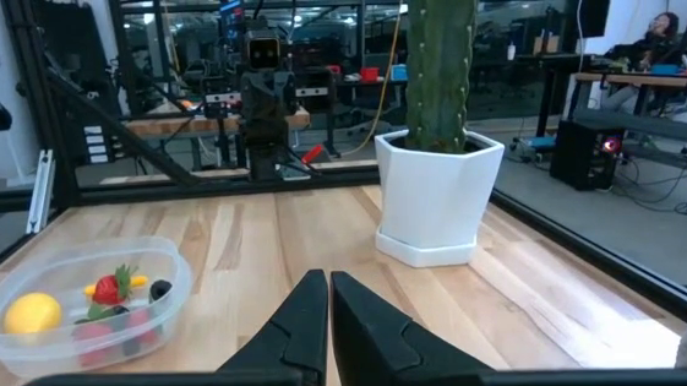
left or right of the gripper, the white pot at (x=436, y=184)? Right.
How do I reposition the tool tip sideways and up or down so it's aimed at the lemon at (x=33, y=316) (centimetres)? 24.6cm left, 14.9cm down.
what in-plane offset gets the end effector aligned with the red strawberry at (x=90, y=330) in the wrist cam view
Report lengths in centimetres. 17.5cm left, 13.5cm down.
